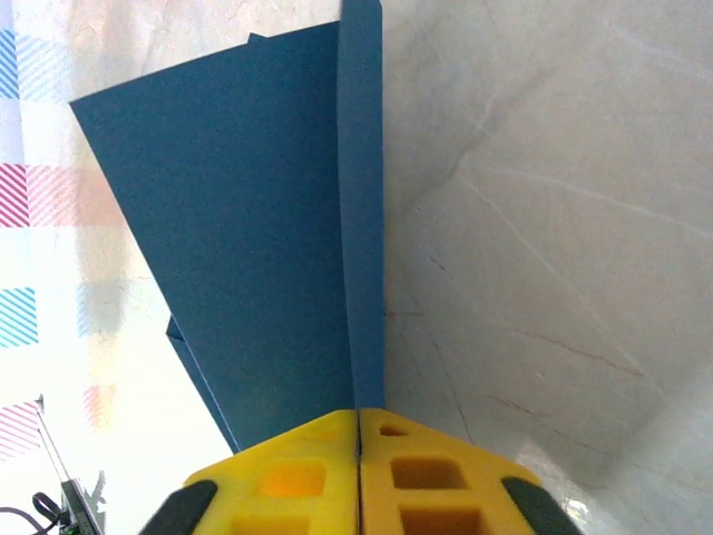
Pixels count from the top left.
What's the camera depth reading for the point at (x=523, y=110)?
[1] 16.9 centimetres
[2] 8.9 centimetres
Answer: 2
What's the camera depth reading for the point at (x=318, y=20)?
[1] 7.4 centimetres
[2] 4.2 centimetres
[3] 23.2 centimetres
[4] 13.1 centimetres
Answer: 4
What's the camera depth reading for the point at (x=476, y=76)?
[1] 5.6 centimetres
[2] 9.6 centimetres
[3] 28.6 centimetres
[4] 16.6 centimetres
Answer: 2
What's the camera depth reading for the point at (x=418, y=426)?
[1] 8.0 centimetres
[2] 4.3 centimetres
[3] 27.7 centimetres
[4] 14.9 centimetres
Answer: 1
